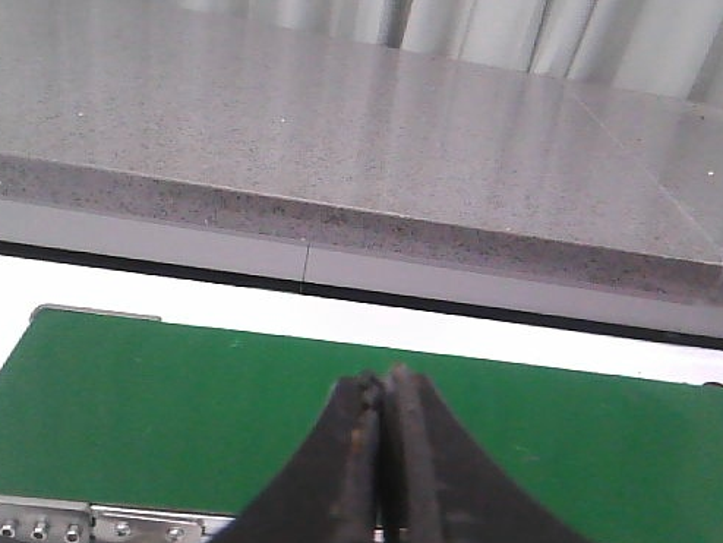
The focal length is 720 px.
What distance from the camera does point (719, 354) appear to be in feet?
2.256

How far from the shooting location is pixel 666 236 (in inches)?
26.58

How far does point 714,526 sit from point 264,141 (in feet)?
1.668

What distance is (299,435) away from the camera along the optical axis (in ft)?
1.336

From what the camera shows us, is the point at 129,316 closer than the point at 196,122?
Yes

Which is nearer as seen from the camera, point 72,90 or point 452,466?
point 452,466

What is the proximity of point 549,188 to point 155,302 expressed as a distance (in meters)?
0.403

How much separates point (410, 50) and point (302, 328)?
0.730 meters

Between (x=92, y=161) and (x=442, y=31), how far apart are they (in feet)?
2.526

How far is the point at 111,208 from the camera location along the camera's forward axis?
24.20 inches

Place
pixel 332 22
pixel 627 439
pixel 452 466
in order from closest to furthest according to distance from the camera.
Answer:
pixel 452 466 < pixel 627 439 < pixel 332 22

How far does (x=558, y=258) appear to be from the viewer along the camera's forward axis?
64.0cm

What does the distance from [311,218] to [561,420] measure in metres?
0.276

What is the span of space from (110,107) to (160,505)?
1.576ft

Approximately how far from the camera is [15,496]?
0.341 metres

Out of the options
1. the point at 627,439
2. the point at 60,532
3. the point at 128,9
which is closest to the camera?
the point at 60,532

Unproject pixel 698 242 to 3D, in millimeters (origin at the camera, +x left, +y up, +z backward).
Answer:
(-320, 28, -677)

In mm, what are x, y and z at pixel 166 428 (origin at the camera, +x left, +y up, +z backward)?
(106, -85, -395)

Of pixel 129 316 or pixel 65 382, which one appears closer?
pixel 65 382

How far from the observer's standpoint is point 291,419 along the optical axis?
416mm

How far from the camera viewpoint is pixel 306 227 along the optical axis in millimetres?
624

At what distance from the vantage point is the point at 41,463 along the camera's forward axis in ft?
1.188

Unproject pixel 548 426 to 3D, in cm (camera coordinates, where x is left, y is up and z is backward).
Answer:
(-11.6, -9.6, -44.6)
